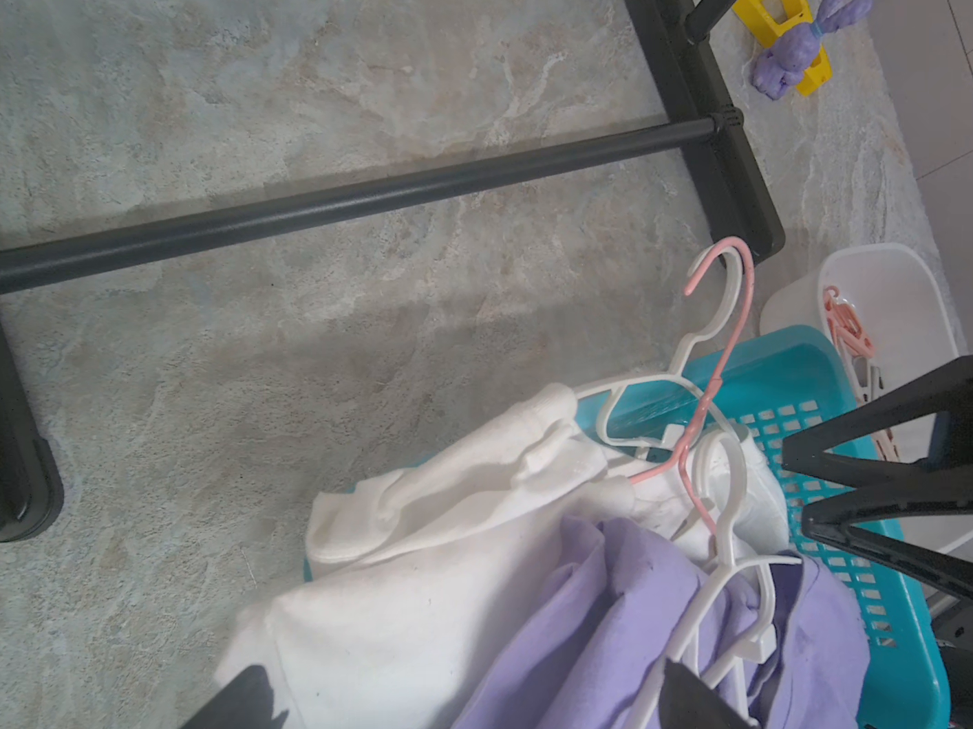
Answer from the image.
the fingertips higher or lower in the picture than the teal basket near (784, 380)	Lower
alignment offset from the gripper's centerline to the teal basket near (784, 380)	Right: 220 mm, down: 36 mm
